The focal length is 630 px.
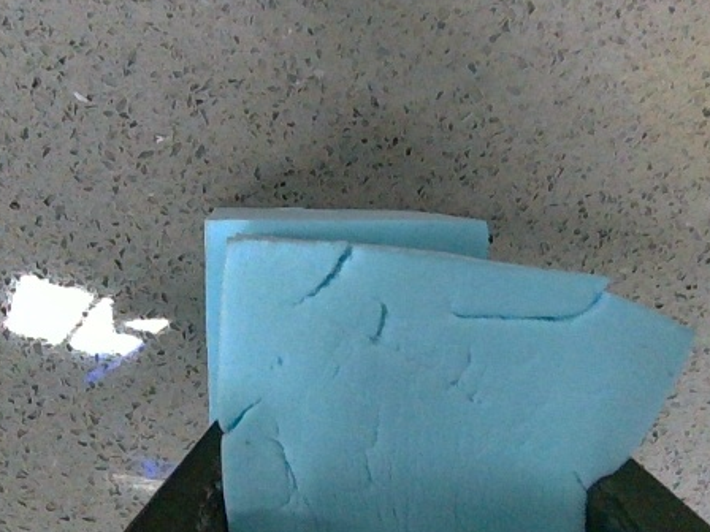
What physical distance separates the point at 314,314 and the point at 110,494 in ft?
0.471

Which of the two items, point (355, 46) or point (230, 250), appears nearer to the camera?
point (230, 250)

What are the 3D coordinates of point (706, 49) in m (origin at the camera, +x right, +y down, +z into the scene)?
(0.111, -0.068, 0.207)

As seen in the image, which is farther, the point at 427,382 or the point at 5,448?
the point at 5,448

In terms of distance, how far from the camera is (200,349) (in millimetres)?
185

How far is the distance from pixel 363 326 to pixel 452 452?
0.019m

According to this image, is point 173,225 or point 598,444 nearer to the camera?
point 598,444

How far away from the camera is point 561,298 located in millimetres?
78

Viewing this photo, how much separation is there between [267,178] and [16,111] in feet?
0.227

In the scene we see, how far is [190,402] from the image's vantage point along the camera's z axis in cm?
18.6

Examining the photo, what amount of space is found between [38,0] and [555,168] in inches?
6.09

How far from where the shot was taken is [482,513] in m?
0.077

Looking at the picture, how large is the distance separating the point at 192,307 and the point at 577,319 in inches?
5.09

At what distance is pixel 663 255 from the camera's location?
211mm

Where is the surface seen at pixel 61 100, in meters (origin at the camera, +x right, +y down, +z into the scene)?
(-0.080, -0.045, 0.171)

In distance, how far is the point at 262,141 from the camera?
182mm

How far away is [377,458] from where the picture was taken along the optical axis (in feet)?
0.247

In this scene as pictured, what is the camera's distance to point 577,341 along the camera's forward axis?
3.06 inches

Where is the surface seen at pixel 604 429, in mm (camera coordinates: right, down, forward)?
(31, 20, 78)

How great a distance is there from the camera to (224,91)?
0.587ft

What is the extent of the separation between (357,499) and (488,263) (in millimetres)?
33
